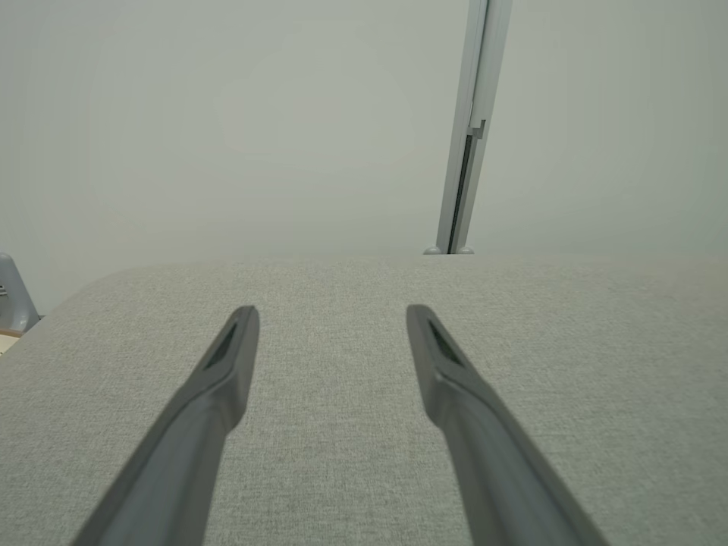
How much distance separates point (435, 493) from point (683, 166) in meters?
0.96

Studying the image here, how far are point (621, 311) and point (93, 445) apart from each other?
471 millimetres

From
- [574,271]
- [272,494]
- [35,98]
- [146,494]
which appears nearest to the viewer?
[146,494]

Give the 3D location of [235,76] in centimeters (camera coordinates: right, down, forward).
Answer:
(-23.1, -35.7, 66.7)

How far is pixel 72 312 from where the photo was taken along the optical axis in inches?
14.60

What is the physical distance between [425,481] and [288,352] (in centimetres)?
14.5

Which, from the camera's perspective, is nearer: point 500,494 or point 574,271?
point 500,494

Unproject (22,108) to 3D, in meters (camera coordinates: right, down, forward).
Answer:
(-0.633, -0.307, 0.640)

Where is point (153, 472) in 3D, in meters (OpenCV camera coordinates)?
(-0.035, 0.033, 0.057)

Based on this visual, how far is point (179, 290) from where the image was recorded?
404mm

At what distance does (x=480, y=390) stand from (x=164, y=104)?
2.584 feet

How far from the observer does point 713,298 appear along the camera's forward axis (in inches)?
16.81

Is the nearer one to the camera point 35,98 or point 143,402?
point 143,402

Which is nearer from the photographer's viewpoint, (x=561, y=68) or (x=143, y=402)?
(x=143, y=402)

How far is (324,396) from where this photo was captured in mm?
261

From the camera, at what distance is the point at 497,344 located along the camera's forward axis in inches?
12.58

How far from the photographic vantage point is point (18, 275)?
0.78 meters

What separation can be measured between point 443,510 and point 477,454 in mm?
162

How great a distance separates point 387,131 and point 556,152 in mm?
354

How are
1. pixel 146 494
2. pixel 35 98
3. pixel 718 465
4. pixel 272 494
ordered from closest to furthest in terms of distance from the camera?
1. pixel 146 494
2. pixel 272 494
3. pixel 718 465
4. pixel 35 98

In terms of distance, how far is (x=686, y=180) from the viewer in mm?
831

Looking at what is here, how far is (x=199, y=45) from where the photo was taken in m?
0.64

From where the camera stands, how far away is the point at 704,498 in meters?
0.21
